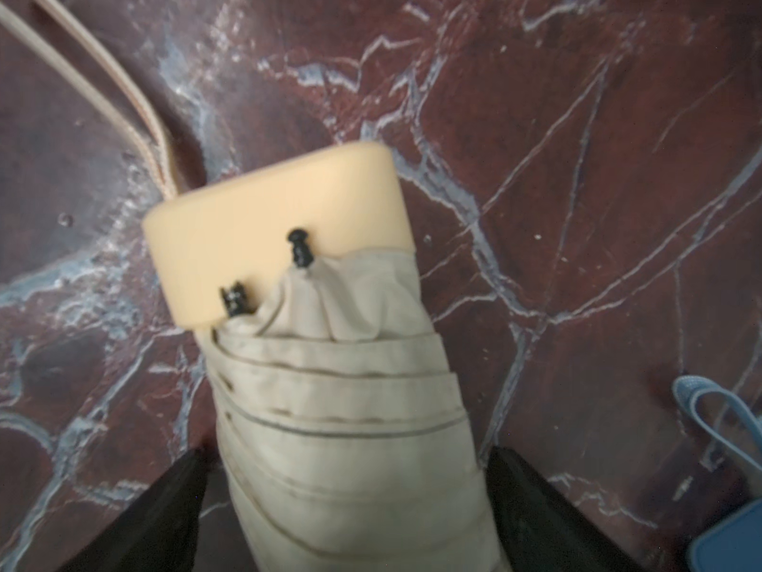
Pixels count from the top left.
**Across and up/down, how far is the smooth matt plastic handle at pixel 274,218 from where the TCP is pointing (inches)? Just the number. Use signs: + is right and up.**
-0.6, 2.7

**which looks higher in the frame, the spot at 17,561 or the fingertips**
the fingertips

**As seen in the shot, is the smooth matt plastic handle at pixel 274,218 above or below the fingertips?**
above

